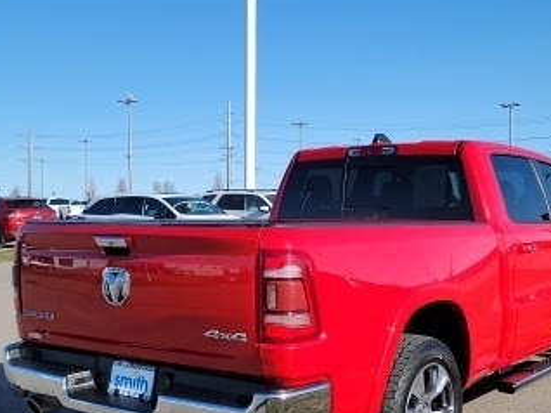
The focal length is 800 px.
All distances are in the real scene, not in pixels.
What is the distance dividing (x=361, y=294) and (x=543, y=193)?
2819 mm

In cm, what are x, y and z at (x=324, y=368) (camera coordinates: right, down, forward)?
(22, 71, 350)

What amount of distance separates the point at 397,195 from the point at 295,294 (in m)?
2.19

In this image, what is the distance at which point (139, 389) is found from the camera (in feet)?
12.6

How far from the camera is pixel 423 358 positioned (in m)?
4.05

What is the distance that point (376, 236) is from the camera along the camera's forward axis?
390 cm

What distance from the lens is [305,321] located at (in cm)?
344

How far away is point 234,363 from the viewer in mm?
3520

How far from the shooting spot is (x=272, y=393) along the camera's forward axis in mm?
3357

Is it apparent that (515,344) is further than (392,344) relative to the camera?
Yes

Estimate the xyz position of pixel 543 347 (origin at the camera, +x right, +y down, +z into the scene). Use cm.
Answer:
(191, 101, 560)

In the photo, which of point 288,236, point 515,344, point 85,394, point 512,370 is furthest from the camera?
point 512,370

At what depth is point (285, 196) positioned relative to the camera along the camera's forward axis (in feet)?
19.5

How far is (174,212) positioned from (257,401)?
59.9ft

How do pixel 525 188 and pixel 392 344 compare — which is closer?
pixel 392 344

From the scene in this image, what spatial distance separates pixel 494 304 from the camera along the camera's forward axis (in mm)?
4765

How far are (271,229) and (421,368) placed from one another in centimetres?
120

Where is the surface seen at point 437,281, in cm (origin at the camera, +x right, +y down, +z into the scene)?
(86, 40, 419)

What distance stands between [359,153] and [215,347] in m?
2.48

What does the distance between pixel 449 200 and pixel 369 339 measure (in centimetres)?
173

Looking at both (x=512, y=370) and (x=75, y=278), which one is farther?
(x=512, y=370)

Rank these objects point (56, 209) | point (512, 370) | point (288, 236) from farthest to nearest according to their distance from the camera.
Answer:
point (56, 209) > point (512, 370) > point (288, 236)

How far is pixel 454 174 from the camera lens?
17.1 feet
